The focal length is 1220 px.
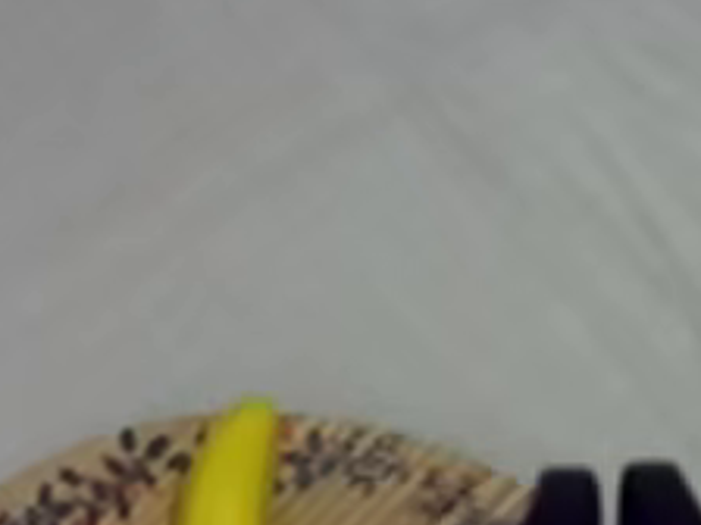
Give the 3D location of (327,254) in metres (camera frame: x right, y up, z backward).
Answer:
(-0.009, 0.003, -0.449)

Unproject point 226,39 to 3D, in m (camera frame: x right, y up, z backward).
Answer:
(-0.052, 0.090, -0.487)

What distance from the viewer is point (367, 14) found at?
49.5 centimetres

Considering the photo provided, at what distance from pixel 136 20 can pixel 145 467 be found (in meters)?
0.189

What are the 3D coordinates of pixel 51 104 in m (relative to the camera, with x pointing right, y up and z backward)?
(-0.120, 0.062, -0.471)

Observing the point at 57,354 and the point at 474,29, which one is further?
the point at 474,29

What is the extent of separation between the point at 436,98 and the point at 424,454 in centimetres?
14.9

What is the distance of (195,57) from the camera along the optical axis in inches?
18.98

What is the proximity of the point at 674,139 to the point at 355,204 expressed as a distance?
5.19 inches

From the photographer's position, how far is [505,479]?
0.402 meters

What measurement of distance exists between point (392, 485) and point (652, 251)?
0.138 metres

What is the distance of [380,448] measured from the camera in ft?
1.332

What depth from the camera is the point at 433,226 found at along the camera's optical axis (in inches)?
17.90

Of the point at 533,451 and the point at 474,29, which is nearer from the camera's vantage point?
the point at 533,451

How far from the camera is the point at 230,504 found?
37.0cm

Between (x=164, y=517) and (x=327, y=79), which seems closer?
(x=164, y=517)

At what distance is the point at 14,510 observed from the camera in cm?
39.5

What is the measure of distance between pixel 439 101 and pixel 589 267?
9.0cm

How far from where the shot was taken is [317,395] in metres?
0.425

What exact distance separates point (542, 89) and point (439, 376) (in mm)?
131

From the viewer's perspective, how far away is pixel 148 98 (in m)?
0.473
